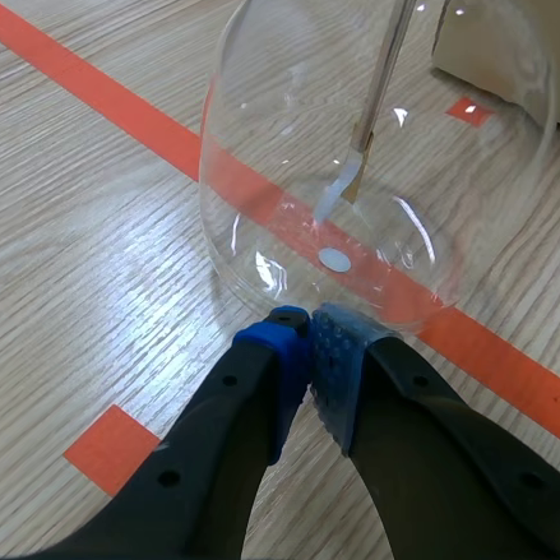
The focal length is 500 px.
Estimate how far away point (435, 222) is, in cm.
19.7
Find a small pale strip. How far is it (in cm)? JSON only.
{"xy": [336, 191], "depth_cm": 20.1}
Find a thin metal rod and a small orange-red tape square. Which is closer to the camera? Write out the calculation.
Thin metal rod: at (394, 49), depth ≈ 12.1 cm
Small orange-red tape square: at (112, 449), depth ≈ 14.4 cm
Depths: 12.1 < 14.4
Closer to the camera: thin metal rod
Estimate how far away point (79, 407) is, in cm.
15.0
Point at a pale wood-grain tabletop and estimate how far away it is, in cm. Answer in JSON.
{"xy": [12, 235], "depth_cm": 18.2}
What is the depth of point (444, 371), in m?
0.16
